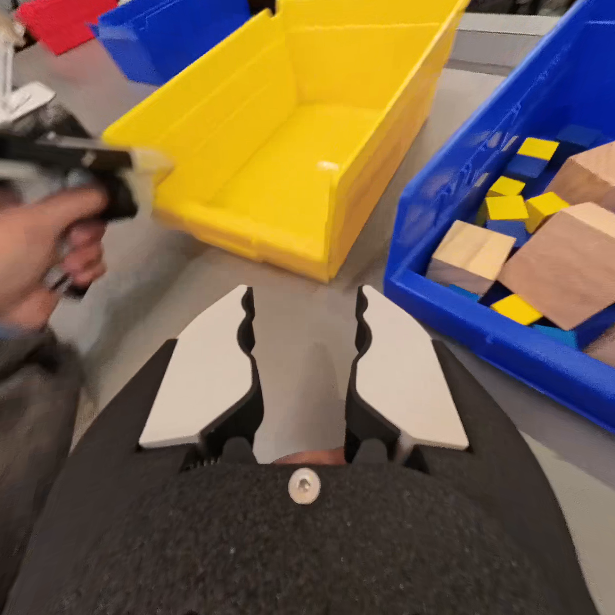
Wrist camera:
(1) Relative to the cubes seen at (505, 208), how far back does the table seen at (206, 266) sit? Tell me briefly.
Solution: Looks like 64 millimeters.
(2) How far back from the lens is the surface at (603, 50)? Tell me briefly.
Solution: I'd estimate 214 millimeters.
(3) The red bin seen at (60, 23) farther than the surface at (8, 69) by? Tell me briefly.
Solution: by 202 millimeters
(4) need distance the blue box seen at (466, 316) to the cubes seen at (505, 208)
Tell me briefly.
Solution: About 120 millimeters apart.
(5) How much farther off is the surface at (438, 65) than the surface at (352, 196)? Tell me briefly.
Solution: About 64 millimeters further away.
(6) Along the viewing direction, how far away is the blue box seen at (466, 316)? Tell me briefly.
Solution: Maybe 140 millimeters.
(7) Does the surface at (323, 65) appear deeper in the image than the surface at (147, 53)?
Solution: no
